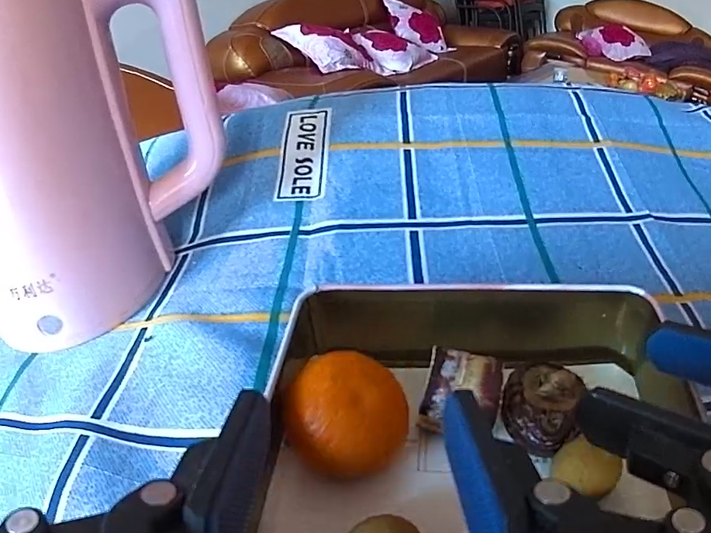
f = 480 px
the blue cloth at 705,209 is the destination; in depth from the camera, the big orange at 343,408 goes farther
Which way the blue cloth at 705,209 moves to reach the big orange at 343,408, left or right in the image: left.
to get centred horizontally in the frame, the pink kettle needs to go right.
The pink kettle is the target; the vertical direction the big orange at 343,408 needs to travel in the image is up.
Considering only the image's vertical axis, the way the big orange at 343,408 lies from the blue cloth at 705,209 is down.
